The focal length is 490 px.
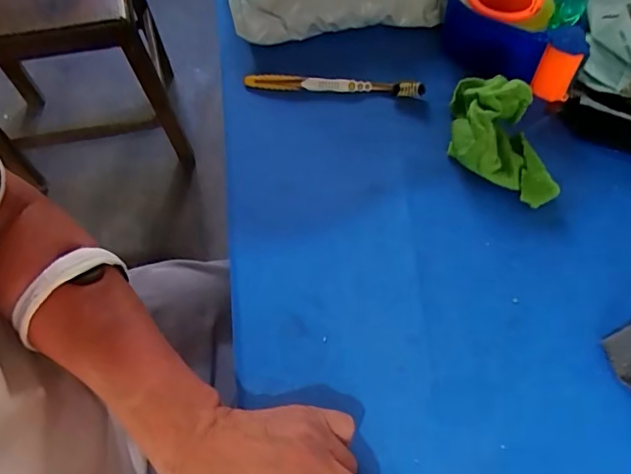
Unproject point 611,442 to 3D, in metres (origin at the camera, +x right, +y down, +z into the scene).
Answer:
(0.208, 0.144, 0.330)

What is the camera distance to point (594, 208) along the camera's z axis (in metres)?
0.425

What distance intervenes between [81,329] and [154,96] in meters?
0.797

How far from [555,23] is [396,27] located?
0.186m

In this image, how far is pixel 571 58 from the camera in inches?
17.63

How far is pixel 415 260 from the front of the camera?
0.410 metres

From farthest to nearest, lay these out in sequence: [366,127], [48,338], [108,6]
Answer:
[108,6], [366,127], [48,338]

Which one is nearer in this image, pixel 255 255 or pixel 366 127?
pixel 255 255

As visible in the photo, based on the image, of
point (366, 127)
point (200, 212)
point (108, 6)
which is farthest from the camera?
point (200, 212)

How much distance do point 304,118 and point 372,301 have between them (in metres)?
0.204

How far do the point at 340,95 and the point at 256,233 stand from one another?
18.4 cm

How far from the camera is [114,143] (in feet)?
4.047

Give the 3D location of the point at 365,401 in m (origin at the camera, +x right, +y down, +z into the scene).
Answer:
(0.037, 0.121, 0.355)

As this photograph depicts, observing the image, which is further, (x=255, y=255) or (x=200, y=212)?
(x=200, y=212)

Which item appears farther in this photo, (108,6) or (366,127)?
(108,6)

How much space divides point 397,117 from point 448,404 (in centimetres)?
28.1

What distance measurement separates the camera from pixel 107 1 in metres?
0.955

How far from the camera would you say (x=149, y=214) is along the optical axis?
124.7 cm

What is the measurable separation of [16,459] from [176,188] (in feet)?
3.163

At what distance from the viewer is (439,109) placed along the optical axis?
1.622 feet

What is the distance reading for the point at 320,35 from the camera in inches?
21.53

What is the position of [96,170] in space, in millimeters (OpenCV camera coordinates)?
(-542, -164, 1244)

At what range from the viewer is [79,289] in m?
0.346
